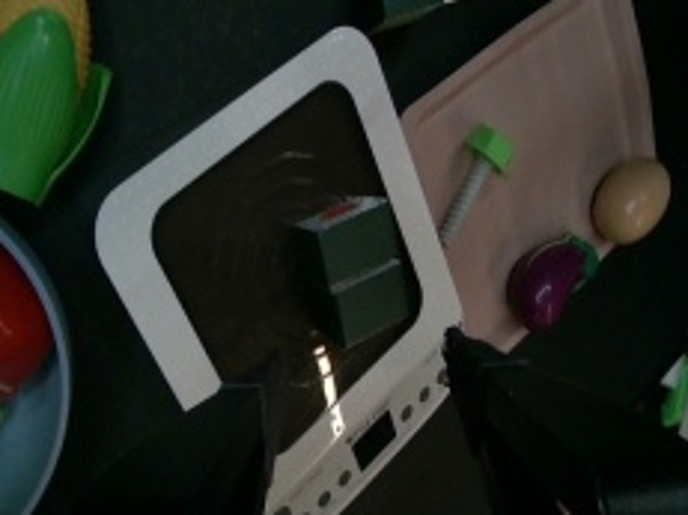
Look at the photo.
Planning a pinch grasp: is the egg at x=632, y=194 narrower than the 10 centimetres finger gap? yep
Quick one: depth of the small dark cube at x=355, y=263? 21.6 centimetres
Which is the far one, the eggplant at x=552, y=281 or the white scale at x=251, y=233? the eggplant
